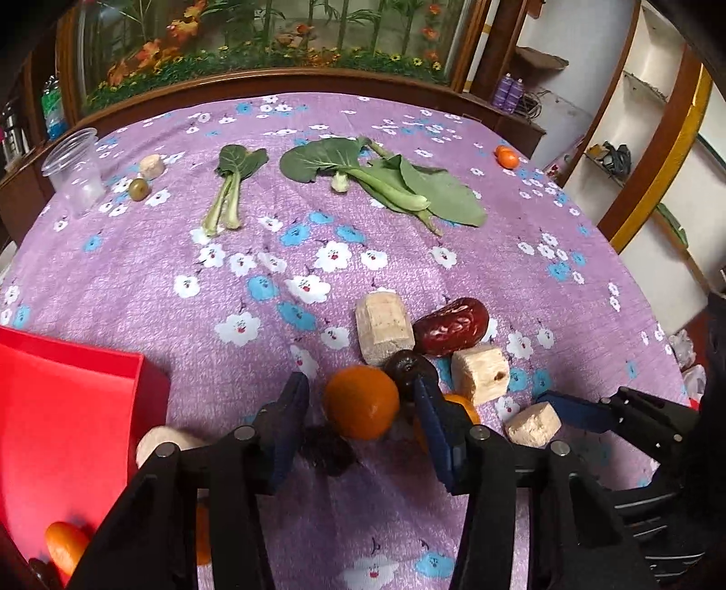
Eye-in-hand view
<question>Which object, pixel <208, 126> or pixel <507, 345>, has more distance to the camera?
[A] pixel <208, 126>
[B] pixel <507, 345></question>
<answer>[A]</answer>
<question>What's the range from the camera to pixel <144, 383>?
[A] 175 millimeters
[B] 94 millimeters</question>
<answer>[B]</answer>
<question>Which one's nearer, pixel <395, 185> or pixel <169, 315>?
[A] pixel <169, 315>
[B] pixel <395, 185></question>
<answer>[A]</answer>
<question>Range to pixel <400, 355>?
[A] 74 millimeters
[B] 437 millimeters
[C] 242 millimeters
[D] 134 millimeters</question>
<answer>[D]</answer>
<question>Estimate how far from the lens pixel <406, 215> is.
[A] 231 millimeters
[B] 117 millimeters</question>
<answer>[A]</answer>
